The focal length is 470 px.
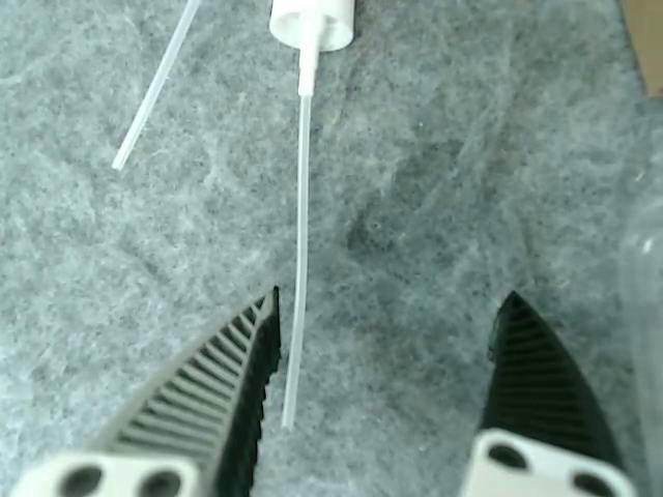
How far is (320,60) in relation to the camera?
13.2cm

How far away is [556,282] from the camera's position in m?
0.123

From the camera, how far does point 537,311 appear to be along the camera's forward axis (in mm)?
124

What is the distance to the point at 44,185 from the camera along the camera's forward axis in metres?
0.145

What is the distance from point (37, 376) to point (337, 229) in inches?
4.10

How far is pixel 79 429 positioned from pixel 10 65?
116 mm

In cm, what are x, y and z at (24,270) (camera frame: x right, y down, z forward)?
(-9.5, 0.6, 14.6)

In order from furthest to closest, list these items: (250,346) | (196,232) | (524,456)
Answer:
(196,232) → (250,346) → (524,456)

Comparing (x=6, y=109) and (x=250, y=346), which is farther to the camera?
(x=6, y=109)

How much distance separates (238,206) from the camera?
13.5 cm

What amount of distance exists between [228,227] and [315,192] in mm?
28

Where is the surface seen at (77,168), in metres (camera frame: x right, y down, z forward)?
(-0.077, -0.026, 0.143)

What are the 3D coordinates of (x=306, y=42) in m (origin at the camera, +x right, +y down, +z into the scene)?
(-0.006, -0.055, 0.122)

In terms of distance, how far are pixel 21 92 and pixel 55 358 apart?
3.31 inches

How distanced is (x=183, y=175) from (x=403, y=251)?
68 mm

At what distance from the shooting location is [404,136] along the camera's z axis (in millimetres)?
128

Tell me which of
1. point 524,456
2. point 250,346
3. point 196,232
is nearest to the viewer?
point 524,456

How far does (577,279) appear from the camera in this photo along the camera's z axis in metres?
0.122

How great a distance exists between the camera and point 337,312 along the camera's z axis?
0.131 m

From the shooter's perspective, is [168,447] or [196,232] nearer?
[168,447]

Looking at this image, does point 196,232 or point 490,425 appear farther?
point 196,232

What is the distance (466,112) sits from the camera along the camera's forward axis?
0.414 feet

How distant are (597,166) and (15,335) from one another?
0.580 ft
